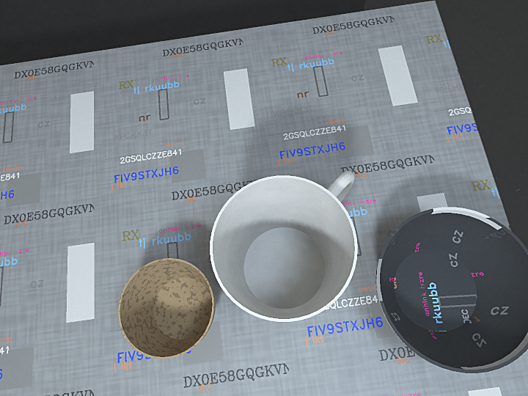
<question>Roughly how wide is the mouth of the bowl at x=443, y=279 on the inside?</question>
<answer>about 5.0 inches</answer>
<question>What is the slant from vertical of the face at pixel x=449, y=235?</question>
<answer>about 31 degrees</answer>
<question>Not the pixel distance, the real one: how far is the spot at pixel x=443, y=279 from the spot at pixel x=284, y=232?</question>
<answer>about 6.2 inches</answer>
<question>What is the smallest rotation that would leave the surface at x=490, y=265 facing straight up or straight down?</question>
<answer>about 59 degrees</answer>
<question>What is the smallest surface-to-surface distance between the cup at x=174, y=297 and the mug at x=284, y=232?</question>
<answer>about 0.8 inches</answer>
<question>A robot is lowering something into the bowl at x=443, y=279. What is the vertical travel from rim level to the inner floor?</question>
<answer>about 2.1 inches</answer>
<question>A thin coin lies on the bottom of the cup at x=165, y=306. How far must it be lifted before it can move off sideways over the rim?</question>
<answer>about 2.2 inches</answer>
